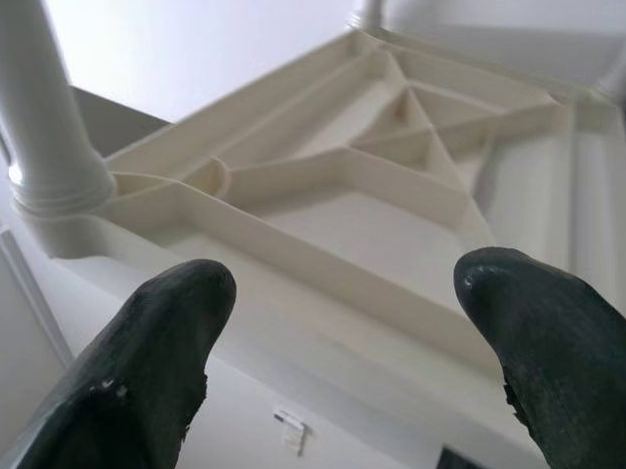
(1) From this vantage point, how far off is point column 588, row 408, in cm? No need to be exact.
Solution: 6 cm
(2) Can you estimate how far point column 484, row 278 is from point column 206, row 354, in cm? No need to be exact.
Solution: 6 cm
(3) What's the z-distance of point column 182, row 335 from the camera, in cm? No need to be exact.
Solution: 7 cm
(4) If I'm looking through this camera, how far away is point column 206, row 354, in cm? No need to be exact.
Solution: 9 cm
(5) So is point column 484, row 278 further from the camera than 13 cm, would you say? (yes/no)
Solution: No
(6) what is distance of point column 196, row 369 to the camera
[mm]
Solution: 79 mm
